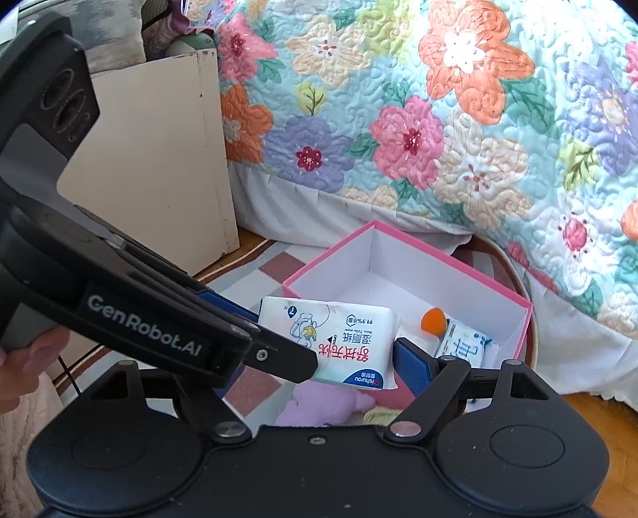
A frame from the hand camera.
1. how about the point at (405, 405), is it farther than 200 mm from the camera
yes
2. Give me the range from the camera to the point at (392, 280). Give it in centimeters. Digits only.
51
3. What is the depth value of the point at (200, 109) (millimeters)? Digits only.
382
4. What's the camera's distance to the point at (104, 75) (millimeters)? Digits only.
237
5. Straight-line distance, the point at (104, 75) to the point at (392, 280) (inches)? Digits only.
22
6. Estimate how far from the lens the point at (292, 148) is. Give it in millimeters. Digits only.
491
